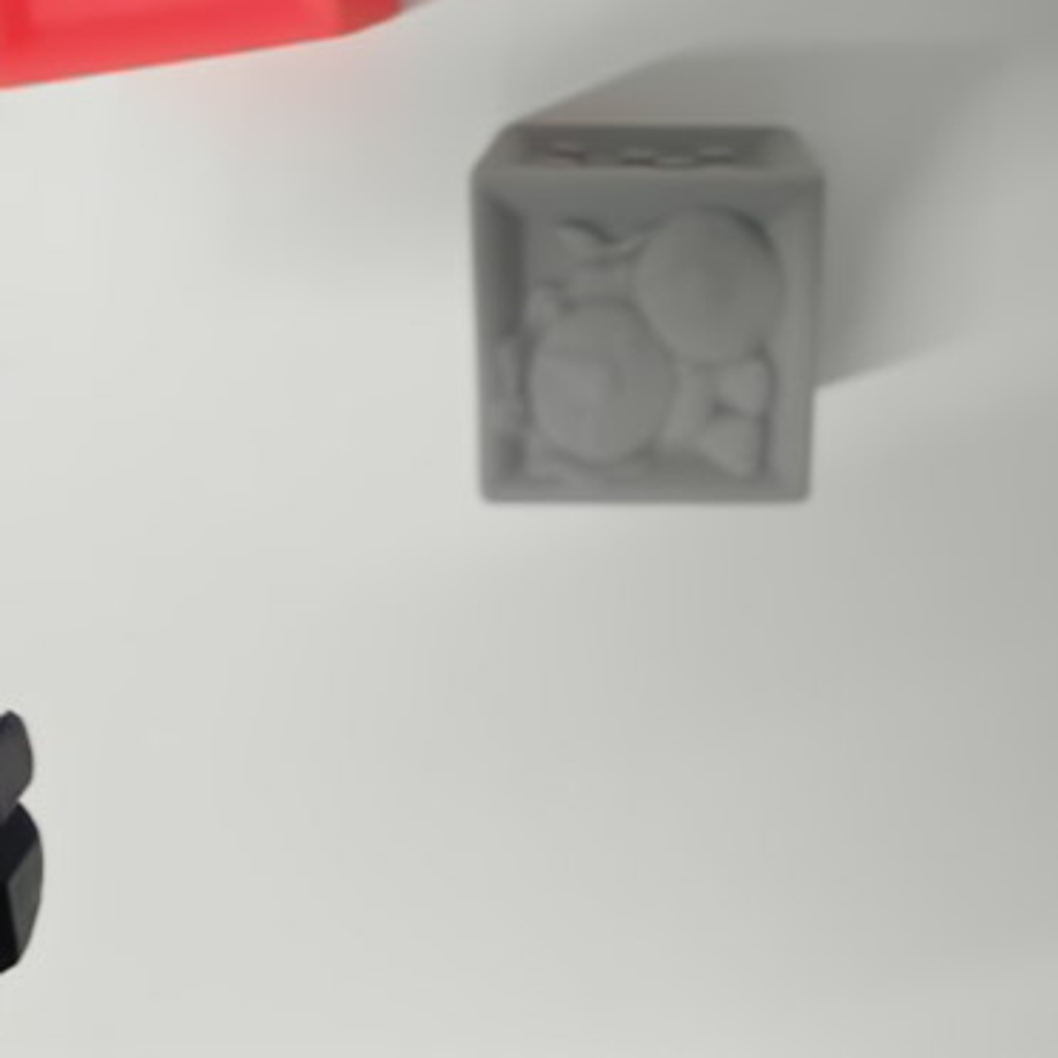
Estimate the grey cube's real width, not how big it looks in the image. around 5.2 centimetres
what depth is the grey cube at around 22.3 centimetres
